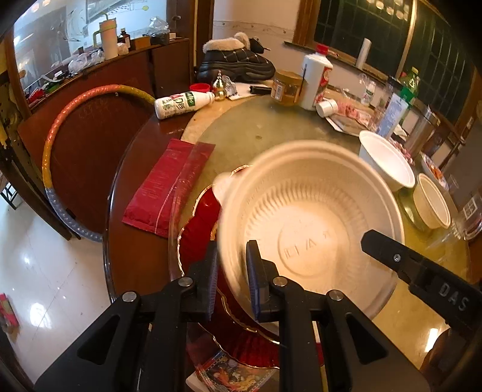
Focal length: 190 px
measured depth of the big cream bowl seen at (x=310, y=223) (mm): 151
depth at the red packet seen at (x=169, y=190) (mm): 251
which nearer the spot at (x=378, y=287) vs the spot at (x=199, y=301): spot at (x=199, y=301)
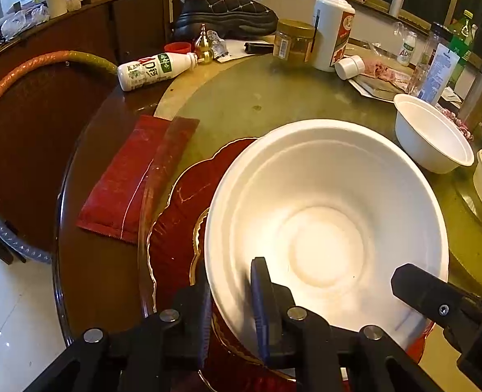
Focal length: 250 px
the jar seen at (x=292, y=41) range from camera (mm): 383
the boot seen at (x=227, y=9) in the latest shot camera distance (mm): 468
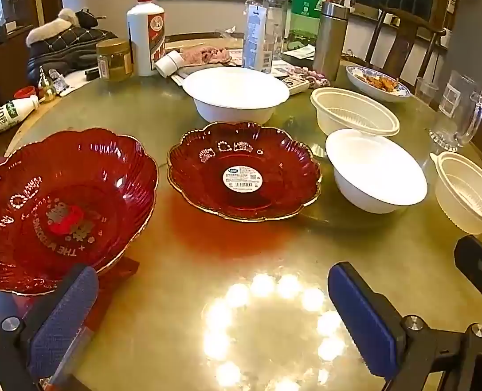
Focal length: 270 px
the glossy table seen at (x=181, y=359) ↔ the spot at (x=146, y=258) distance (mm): 107
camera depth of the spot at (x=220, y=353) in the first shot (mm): 128
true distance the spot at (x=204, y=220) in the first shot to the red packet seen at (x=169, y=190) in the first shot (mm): 115
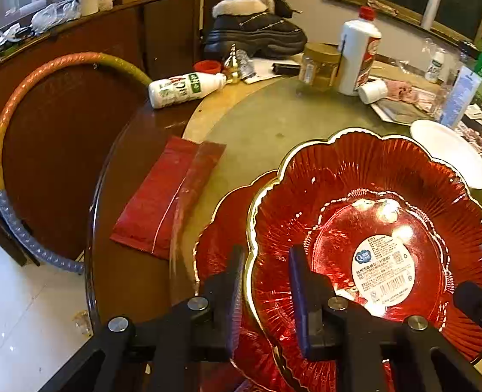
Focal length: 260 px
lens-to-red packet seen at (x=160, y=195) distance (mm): 303
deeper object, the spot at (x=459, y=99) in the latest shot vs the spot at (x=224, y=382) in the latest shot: spot at (x=459, y=99) in the latest shot
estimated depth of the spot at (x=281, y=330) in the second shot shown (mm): 73
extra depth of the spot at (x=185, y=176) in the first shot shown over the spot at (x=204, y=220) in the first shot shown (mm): 103
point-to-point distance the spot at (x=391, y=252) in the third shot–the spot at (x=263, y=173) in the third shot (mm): 187
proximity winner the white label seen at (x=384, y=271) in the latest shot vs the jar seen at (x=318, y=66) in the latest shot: white label
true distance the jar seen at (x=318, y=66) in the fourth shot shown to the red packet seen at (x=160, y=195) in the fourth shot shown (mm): 358
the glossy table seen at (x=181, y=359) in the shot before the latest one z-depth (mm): 194
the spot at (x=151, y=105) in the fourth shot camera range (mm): 458
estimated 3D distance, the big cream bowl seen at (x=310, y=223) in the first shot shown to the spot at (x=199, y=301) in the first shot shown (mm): 117
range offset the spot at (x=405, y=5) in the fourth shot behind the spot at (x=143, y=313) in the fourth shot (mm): 865
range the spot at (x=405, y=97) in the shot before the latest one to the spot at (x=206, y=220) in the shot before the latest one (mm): 550
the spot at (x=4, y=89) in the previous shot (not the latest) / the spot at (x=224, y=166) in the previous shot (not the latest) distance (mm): 1378
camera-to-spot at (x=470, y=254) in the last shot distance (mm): 121
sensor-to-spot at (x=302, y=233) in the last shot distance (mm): 140
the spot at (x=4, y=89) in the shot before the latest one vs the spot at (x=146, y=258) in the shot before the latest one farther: spot at (x=4, y=89) in the shot before the latest one
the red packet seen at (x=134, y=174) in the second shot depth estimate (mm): 252
